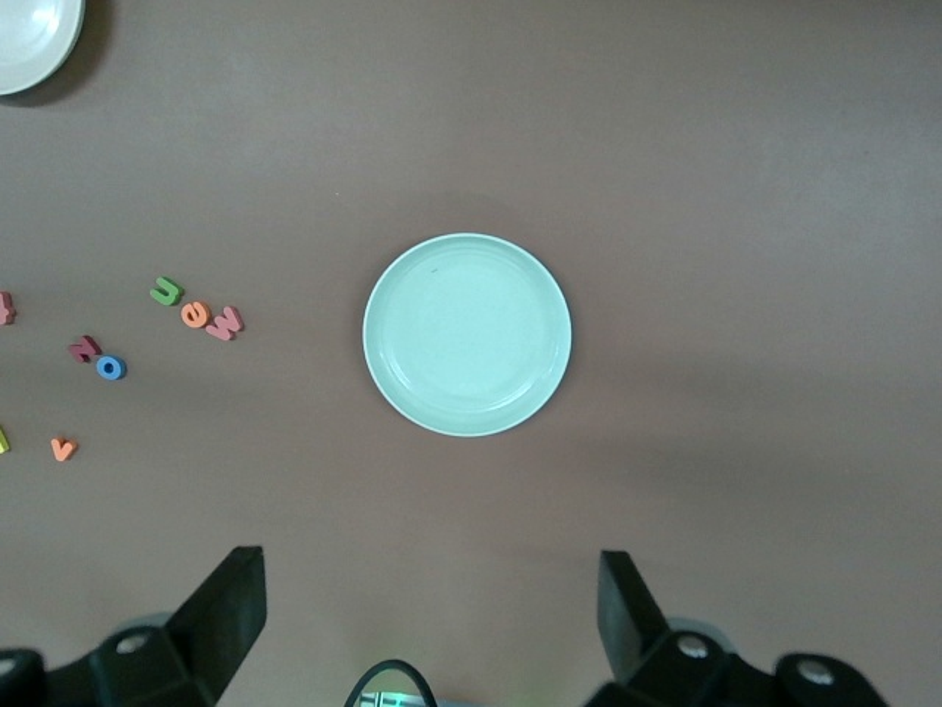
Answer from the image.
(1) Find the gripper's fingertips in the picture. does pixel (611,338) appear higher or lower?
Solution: higher
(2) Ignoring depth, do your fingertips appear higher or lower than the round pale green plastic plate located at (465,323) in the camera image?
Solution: lower
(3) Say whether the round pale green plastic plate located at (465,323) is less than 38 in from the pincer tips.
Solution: yes
